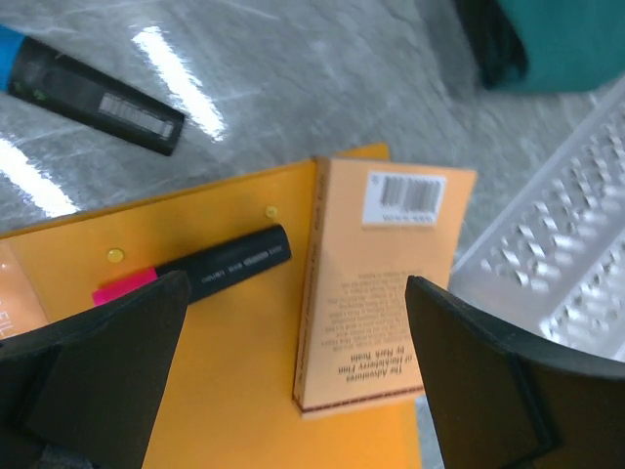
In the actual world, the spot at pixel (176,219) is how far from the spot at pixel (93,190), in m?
That's roughly 0.044m.
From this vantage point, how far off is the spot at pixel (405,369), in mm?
Estimated at 281mm.
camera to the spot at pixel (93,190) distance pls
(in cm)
It's about 19.9cm away.
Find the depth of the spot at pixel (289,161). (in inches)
The camera is 9.2in from the spot at pixel (289,161).
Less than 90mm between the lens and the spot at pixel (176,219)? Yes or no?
No
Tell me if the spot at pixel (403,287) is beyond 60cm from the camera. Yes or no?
No
